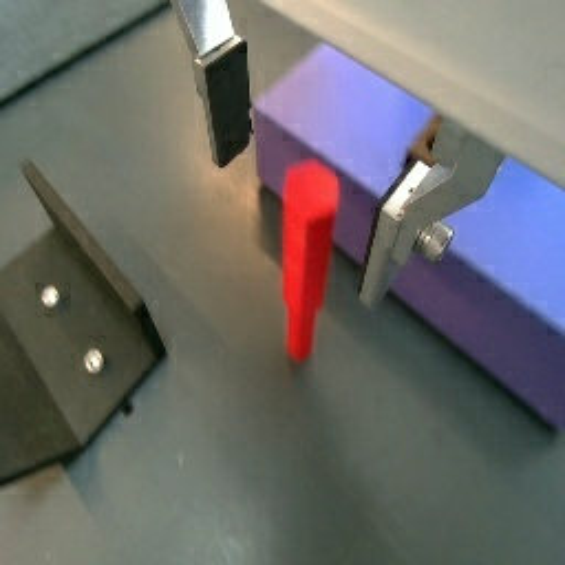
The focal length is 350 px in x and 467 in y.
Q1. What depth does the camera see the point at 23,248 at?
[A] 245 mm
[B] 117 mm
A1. [A] 245 mm

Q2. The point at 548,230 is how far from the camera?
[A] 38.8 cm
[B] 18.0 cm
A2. [B] 18.0 cm

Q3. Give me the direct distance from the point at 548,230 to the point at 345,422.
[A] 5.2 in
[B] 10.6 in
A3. [A] 5.2 in

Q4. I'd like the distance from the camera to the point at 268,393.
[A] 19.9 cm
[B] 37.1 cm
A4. [A] 19.9 cm

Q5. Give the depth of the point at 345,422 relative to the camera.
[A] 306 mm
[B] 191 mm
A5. [B] 191 mm

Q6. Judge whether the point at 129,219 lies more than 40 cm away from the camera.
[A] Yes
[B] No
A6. [B] No

